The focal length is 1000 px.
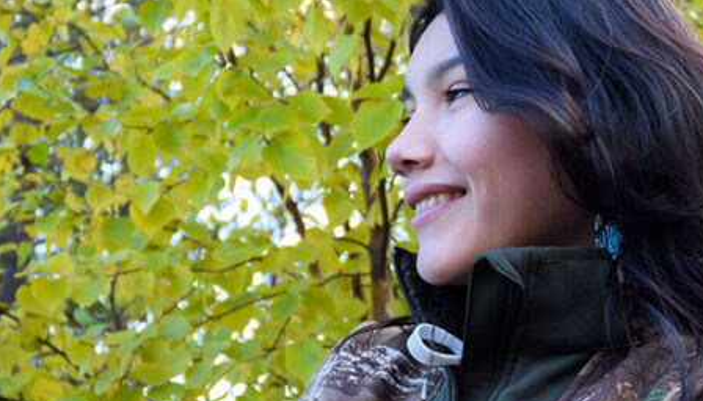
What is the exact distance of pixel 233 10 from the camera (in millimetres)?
1961

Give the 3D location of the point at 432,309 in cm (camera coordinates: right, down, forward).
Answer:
(12, 16, 145)

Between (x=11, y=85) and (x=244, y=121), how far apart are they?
0.96 metres

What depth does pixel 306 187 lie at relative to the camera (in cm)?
251

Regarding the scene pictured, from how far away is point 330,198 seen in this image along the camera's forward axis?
259 centimetres

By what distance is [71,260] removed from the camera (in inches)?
94.8

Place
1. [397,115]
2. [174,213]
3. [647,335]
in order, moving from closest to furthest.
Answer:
[647,335], [397,115], [174,213]

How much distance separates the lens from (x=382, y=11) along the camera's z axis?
2.28 m

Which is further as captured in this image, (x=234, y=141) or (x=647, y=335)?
(x=234, y=141)

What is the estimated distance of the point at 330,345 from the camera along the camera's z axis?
8.09 ft

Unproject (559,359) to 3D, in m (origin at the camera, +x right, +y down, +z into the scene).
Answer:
(0.25, 0.19, 1.21)

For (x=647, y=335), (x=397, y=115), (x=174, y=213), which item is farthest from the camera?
(x=174, y=213)

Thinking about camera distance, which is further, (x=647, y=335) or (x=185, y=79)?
(x=185, y=79)

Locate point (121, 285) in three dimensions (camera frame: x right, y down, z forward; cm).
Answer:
(-60, 22, 264)

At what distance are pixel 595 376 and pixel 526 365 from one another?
0.10 metres

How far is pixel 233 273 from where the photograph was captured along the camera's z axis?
97.1 inches

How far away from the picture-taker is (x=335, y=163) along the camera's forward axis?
2323 mm

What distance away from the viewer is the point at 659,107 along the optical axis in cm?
126

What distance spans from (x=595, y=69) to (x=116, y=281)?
5.58ft

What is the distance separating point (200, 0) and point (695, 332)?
131 centimetres

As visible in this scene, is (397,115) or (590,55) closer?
(590,55)

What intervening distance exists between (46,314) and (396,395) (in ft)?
4.76

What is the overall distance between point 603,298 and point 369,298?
1651 millimetres
